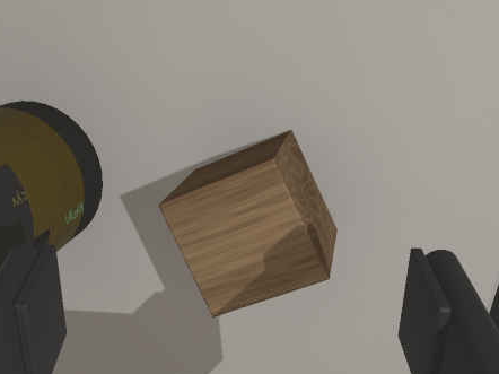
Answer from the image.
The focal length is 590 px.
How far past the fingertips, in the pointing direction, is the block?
44 mm
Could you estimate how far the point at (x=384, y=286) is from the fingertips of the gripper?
99 mm
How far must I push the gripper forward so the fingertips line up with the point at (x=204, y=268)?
44 mm
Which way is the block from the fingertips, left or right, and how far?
Right: 5 mm
